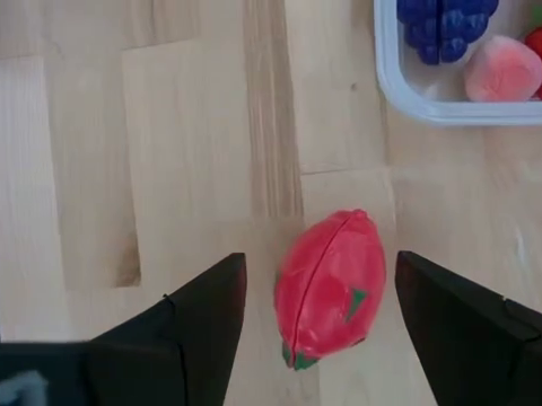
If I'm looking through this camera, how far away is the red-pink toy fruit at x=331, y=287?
It's about 146 millimetres away.
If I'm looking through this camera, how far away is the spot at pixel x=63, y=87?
It's about 211 millimetres away.
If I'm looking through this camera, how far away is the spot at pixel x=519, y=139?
It's about 177 millimetres away.
